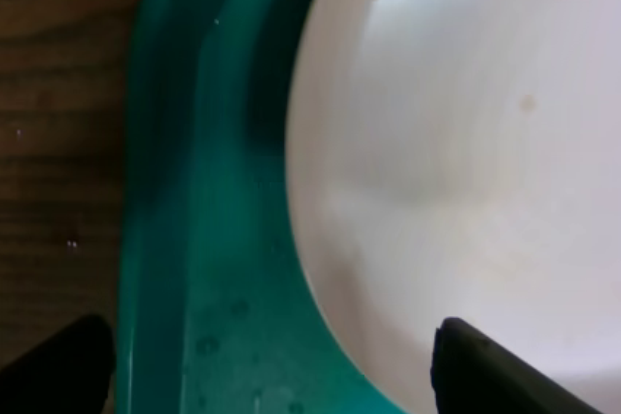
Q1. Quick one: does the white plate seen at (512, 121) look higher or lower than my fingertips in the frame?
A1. Higher.

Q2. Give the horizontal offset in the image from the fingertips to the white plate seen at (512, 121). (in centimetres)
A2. right 6.6

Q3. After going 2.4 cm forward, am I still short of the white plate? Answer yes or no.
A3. Yes.

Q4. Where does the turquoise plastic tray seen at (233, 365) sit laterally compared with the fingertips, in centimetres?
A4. left 1.1

